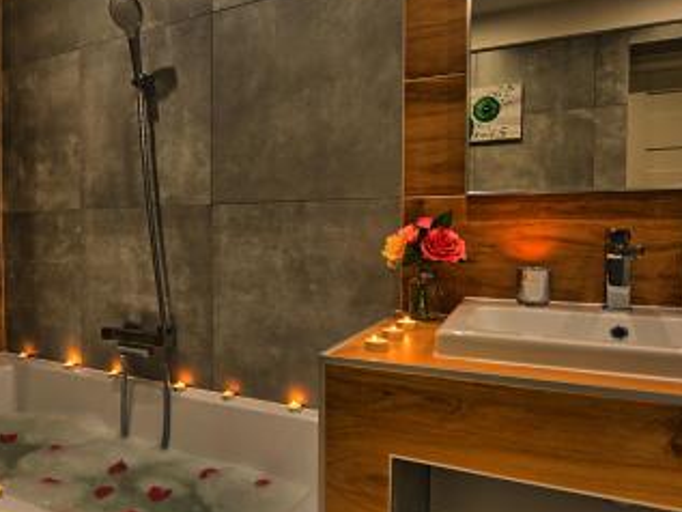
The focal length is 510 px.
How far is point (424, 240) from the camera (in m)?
1.300
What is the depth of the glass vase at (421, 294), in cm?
137.7
